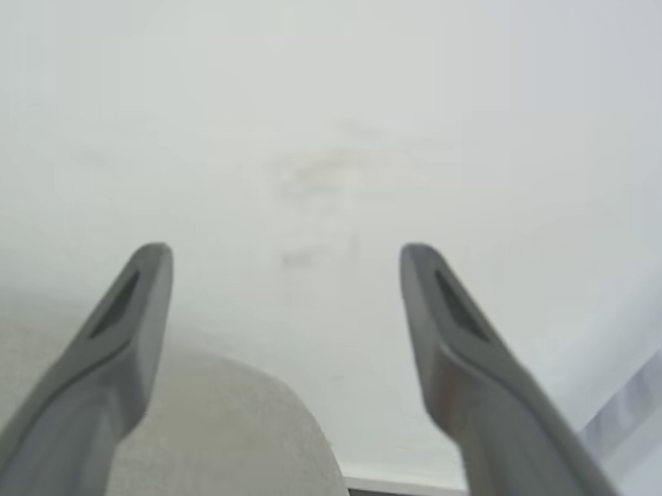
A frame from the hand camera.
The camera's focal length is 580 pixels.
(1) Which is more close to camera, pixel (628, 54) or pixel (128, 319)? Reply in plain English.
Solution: Pixel (128, 319) is nearer the lens.
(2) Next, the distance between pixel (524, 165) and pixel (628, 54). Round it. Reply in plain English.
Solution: Just about 0.13 m.
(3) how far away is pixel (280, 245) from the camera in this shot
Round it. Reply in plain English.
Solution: Looks like 0.56 m.
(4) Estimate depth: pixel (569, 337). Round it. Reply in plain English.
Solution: 0.71 m.
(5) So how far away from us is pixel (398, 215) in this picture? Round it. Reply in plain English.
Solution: Pixel (398, 215) sits about 0.56 m away.
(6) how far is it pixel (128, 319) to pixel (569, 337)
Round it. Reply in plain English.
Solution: ~0.70 m
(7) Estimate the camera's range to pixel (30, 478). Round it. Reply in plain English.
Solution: 0.06 m from the camera.
